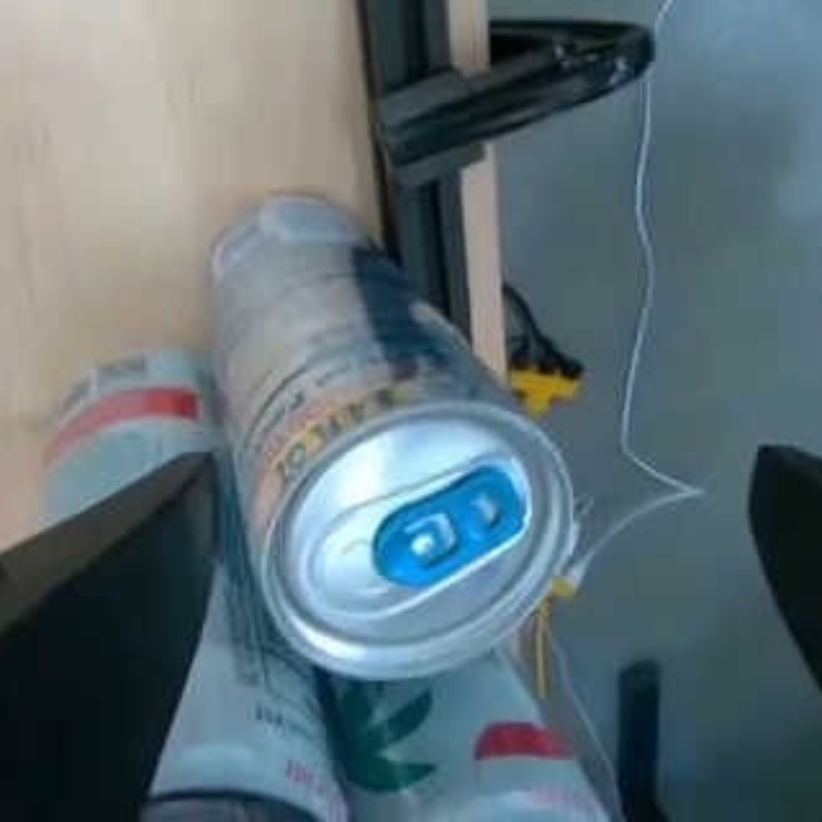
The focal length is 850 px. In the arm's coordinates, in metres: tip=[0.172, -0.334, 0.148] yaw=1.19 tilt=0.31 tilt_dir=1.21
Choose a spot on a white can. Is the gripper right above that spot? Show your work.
White can: at (245, 746)
Where the gripper would land: (424, 431)
Error right in the image ≈ -0.032 m
Error up in the image ≈ -0.042 m
Image right, in the arm's axes = (cos(yaw), sin(yaw)) = (cos(1.19), sin(1.19)) = (0.372, 0.928)
Image up, in the arm's axes = (-sin(yaw), cos(yaw)) = (-0.928, 0.372)
Move = error right · image right + error up · image up = -0.032 · (0.372, 0.928) + (-0.042) · (-0.928, 0.372) = (0.027, -0.045) m
Target = tip + move = (0.172, -0.334) + (0.027, -0.045) = (0.199, -0.379) m
Length of the move = √(0.027² + (-0.045)²) = 0.052 m
Lined up (within 0.02 m)? 0.052 ≥ 0.02, so no
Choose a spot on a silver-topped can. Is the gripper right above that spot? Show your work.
Silver-topped can: at (404, 489)
Where the gripper would land: (424, 431)
Error right in the image ≈ -0.004 m
Error up in the image ≈ -0.010 m
Image right, in the arm's axes = (cos(yaw), sin(yaw)) = (cos(1.19), sin(1.19)) = (0.372, 0.928)
Image up, in the arm's axes = (-sin(yaw), cos(yaw)) = (-0.928, 0.372)
Move = error right · image right + error up · image up = -0.004 · (0.372, 0.928) + (-0.010) · (-0.928, 0.372) = (0.008, -0.007) m
Target = tip + move = (0.172, -0.334) + (0.008, -0.007) = (0.180, -0.341) m
Length of the move = √(0.008² + (-0.007)²) = 0.011 m
Lined up (within 0.02 m)? 0.011 < 0.02, so yes
